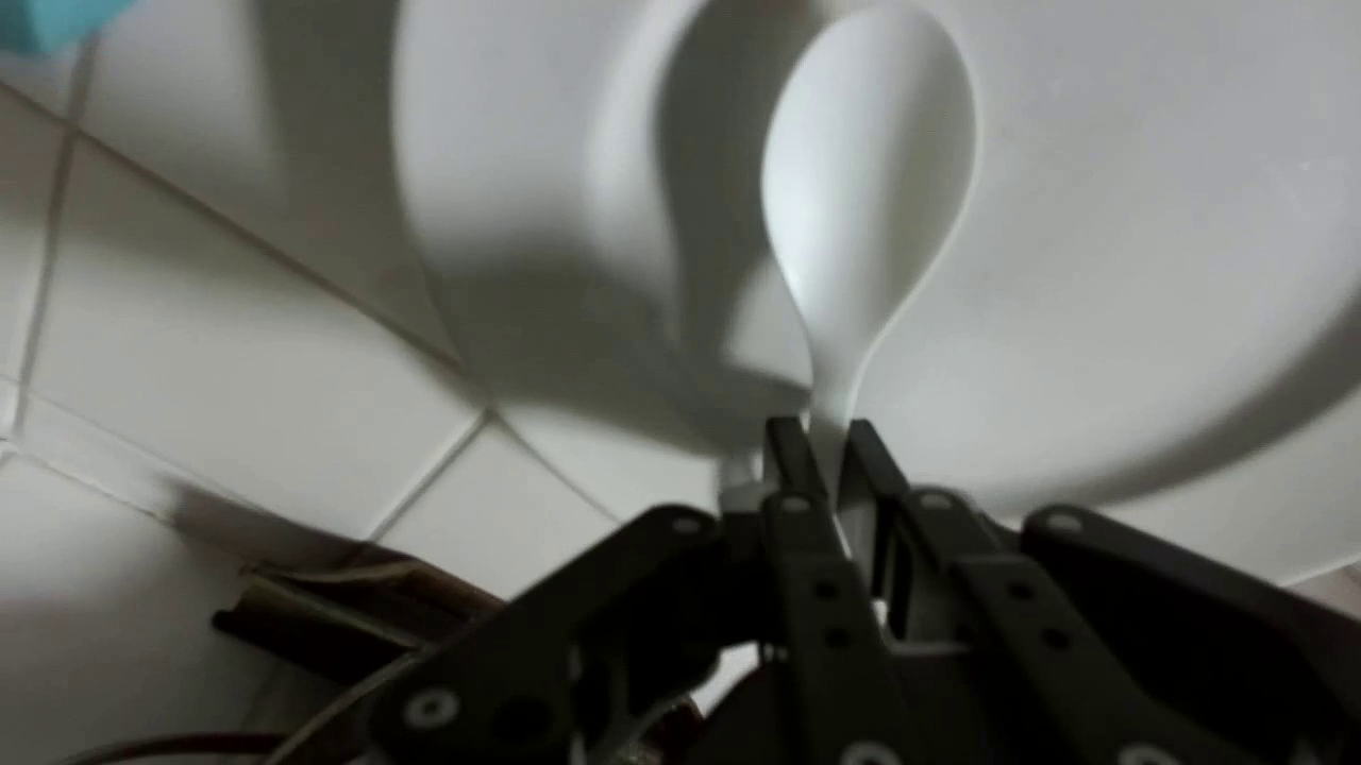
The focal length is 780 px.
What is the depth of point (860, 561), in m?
0.145
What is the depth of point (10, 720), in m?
0.221
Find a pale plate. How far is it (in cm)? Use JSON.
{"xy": [1118, 362], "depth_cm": 15.4}
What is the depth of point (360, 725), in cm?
8.1
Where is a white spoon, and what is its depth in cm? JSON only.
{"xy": [867, 166], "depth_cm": 13.3}
